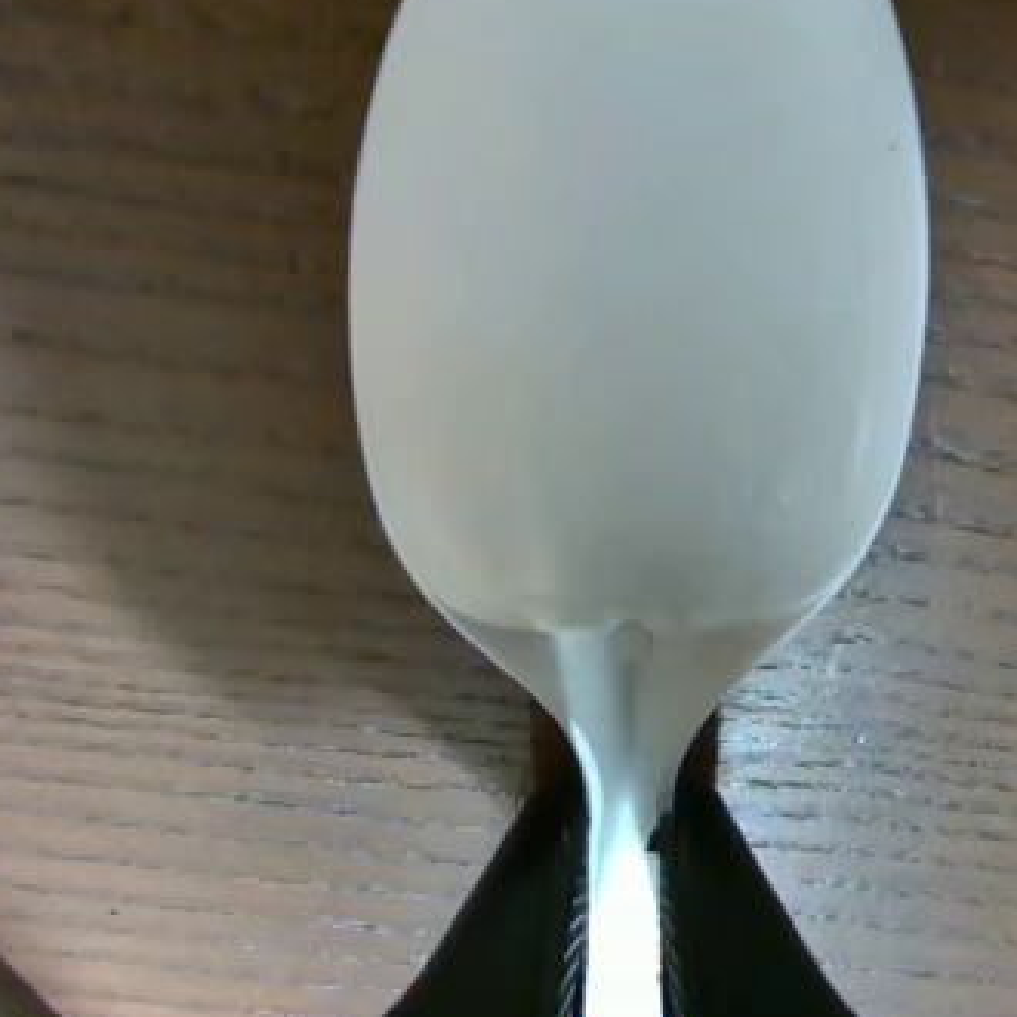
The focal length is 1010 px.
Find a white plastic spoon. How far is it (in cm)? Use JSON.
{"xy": [642, 220], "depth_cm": 6.2}
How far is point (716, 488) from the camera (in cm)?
7.1
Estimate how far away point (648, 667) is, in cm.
8.0
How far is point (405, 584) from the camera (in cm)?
8.0
